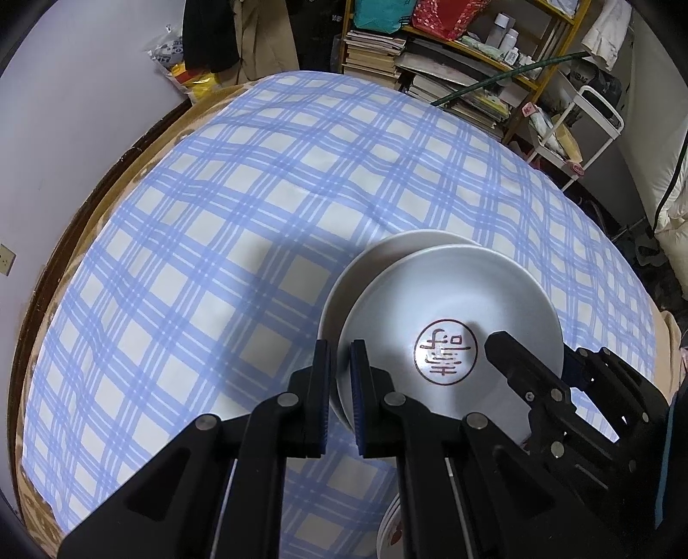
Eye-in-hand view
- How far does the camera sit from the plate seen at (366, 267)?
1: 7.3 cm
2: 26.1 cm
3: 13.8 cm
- 3
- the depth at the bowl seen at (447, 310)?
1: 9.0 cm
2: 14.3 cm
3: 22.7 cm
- 2
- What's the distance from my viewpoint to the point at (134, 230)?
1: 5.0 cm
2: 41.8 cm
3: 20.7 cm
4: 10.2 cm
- 3
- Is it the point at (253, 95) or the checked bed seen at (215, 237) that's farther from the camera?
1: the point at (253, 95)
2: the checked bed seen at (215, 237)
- 1
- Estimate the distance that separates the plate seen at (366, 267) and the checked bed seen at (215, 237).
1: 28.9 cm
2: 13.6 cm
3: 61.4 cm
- 2
